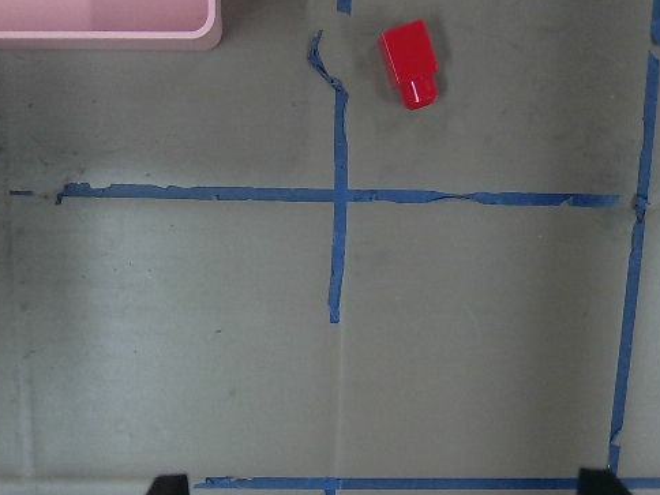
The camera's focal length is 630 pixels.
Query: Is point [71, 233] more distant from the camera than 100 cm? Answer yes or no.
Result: no
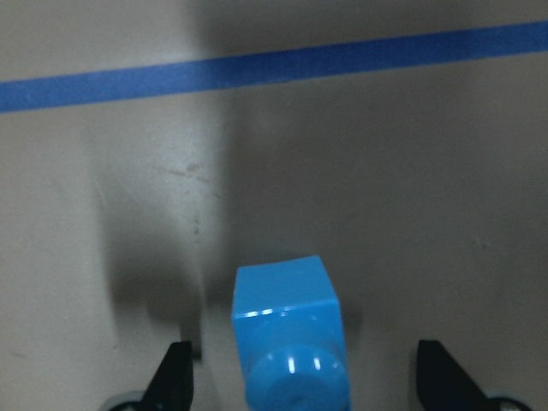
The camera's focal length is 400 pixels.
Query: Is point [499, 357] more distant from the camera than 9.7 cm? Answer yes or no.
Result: yes
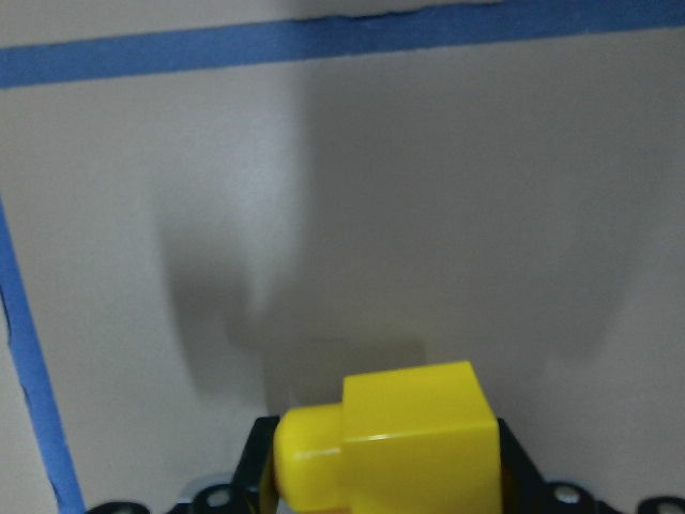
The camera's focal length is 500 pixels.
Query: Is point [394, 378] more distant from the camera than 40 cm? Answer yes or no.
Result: no
